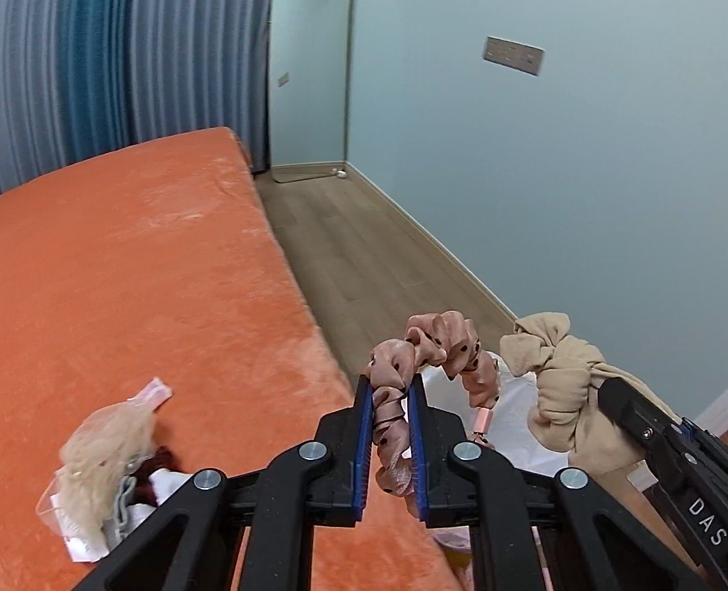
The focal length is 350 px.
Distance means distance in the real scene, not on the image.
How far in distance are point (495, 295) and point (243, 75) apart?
5.582 feet

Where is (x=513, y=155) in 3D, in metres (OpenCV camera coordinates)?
(0.487, -0.463, 1.001)

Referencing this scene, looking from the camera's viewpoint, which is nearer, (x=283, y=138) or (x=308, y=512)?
(x=308, y=512)

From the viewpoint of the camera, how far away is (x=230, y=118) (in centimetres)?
168.1

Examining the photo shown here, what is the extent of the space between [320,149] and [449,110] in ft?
3.587

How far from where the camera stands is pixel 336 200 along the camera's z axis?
6.148 ft

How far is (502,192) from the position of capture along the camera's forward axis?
1.091 meters

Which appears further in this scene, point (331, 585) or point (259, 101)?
point (259, 101)

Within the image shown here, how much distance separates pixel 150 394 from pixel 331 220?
1.417 meters

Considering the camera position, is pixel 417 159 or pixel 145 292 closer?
pixel 145 292

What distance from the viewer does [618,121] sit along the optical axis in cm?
63.6

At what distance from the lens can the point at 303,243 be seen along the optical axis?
153.2 centimetres

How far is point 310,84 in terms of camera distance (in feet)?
5.867

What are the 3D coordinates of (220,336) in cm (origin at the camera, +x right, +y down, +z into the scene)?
(-21.4, 6.0, 48.3)

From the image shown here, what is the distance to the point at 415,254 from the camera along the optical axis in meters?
1.531

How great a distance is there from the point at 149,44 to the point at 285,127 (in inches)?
39.66

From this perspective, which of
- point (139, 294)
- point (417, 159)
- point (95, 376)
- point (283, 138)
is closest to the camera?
point (95, 376)

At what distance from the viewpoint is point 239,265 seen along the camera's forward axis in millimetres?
609

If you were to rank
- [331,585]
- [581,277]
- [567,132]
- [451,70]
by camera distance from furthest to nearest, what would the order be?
[451,70] → [581,277] → [567,132] → [331,585]

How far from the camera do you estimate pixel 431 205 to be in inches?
58.16

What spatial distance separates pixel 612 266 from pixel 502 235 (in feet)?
1.427

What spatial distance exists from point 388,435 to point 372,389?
0.016 m

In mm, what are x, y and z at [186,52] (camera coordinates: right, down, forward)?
(-968, -1269, 1320)
